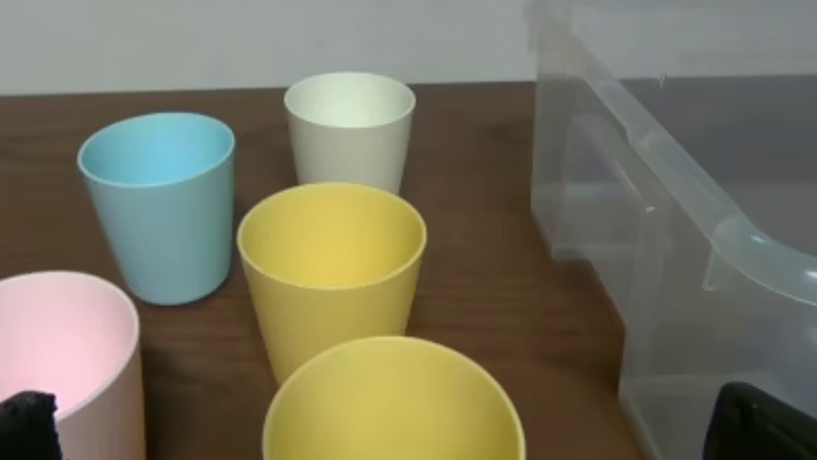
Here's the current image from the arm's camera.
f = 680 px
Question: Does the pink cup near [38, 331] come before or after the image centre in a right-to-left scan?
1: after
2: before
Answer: 1: after

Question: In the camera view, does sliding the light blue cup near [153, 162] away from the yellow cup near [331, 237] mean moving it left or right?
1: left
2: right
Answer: 1: left

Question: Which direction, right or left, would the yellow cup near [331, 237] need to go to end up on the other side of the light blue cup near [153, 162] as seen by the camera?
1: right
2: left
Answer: 2: left

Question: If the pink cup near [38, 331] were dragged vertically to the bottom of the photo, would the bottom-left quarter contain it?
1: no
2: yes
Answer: 2: yes

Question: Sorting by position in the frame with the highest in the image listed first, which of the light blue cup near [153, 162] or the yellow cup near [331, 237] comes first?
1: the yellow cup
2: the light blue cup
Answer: 2: the light blue cup

